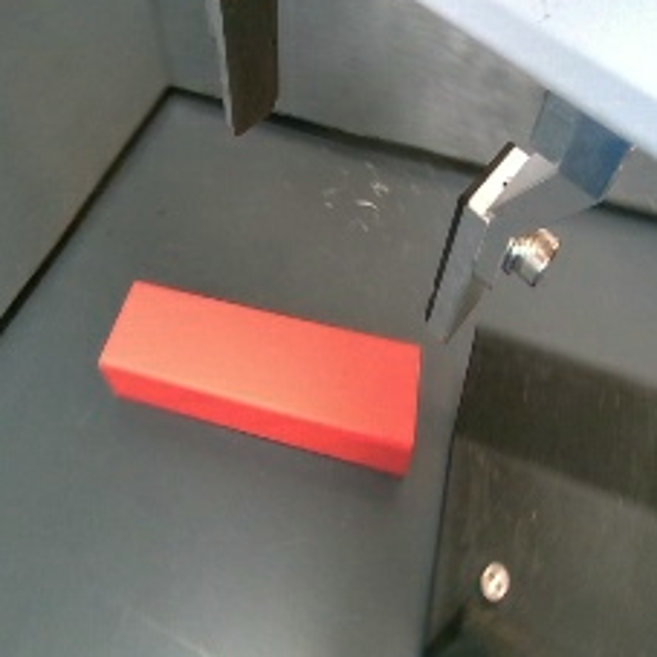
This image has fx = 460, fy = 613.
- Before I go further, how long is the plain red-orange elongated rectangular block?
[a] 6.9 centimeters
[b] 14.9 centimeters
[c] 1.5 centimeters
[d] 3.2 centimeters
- b
